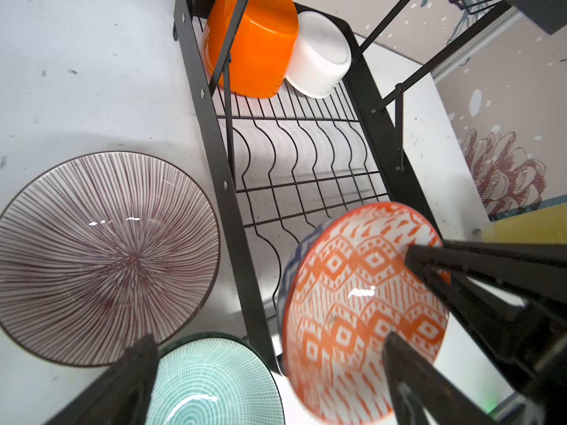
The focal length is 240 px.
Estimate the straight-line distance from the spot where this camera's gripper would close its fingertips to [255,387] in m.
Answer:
0.118

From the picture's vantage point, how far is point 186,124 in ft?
0.914

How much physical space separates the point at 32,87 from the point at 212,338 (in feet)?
0.904

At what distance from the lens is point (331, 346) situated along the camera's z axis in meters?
0.160

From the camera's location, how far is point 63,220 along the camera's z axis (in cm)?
14.5

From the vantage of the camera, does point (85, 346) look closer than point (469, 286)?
Yes

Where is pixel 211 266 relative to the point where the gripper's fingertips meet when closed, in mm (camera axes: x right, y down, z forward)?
(-39, -17, 55)

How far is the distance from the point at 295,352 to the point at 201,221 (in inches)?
3.82

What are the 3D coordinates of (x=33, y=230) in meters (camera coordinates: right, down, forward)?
(-0.144, 0.009, 0.129)

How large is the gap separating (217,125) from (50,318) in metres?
0.182

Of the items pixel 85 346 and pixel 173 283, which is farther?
pixel 173 283

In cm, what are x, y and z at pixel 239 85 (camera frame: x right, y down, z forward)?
(-5.5, -14.7, 29.0)

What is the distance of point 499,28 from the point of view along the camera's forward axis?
0.622m

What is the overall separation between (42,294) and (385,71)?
2.230ft

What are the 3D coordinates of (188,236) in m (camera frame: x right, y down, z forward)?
(-0.072, 0.017, 0.177)

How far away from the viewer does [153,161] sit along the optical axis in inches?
6.10

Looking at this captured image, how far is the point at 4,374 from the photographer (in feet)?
0.511

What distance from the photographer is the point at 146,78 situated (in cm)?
27.1

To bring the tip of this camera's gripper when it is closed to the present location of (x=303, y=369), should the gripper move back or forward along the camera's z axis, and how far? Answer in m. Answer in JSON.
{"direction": "forward", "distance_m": 0.039}

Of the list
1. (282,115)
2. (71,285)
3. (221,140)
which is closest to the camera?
(71,285)

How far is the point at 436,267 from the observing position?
152mm

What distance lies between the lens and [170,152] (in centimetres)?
25.9

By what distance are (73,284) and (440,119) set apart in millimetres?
767

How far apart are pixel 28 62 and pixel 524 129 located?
0.893m

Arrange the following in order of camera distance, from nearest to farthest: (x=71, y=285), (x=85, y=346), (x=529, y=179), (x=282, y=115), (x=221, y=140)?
(x=85, y=346), (x=71, y=285), (x=221, y=140), (x=282, y=115), (x=529, y=179)

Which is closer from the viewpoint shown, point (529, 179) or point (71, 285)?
point (71, 285)

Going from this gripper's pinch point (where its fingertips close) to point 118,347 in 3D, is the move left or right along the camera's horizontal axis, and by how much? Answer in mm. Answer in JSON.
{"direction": "left", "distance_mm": 83}
